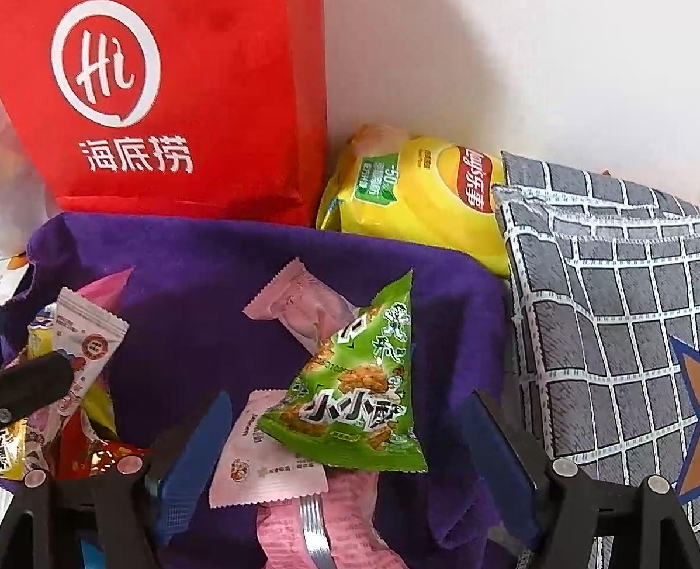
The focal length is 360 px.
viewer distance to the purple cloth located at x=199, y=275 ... 23 centimeters
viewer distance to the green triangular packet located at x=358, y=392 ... 13 centimeters
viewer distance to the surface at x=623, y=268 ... 21 centimeters
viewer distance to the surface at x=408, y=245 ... 22 centimeters
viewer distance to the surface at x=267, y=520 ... 12 centimeters
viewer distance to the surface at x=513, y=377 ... 20 centimeters
